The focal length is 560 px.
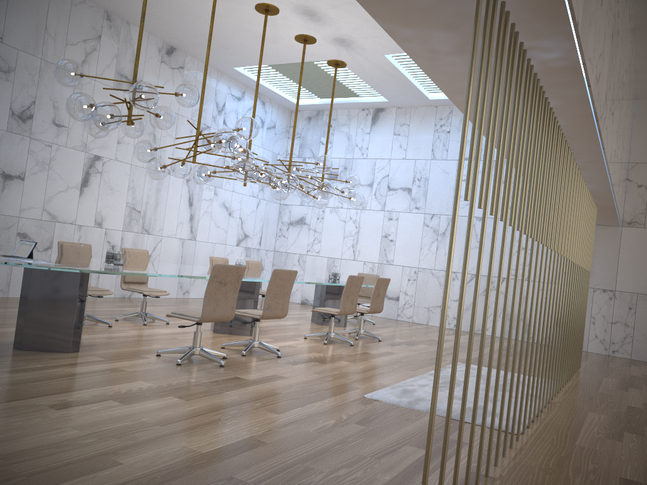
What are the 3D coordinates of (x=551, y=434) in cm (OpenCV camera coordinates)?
(179, 151, 439)

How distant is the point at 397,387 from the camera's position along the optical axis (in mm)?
5375

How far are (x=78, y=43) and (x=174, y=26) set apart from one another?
66.1 inches

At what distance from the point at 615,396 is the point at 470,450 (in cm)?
449

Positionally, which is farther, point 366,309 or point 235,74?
point 235,74

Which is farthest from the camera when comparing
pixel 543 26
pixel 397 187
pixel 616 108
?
pixel 397 187

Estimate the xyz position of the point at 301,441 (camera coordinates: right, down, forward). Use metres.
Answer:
(-0.14, 1.25, 3.51)

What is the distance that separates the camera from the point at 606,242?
1094 centimetres

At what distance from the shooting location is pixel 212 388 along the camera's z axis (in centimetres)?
457

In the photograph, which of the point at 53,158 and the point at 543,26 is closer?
the point at 543,26

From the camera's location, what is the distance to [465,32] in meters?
3.13

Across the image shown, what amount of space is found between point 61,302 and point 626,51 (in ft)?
23.1

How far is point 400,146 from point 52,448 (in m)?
11.3

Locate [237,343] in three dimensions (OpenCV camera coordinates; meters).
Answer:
(-1.00, 1.17, 6.47)

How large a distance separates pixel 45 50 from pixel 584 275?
8.73 metres

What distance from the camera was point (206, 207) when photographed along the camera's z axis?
12327 mm

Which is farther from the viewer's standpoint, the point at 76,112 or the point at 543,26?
the point at 76,112

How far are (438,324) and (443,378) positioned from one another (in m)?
6.43

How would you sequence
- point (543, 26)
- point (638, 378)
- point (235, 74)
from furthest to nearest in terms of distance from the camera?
point (235, 74), point (638, 378), point (543, 26)

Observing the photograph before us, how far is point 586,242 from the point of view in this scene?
741cm

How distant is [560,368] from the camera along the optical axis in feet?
20.3

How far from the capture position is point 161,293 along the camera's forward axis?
7.78 meters

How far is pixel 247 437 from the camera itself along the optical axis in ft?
11.4
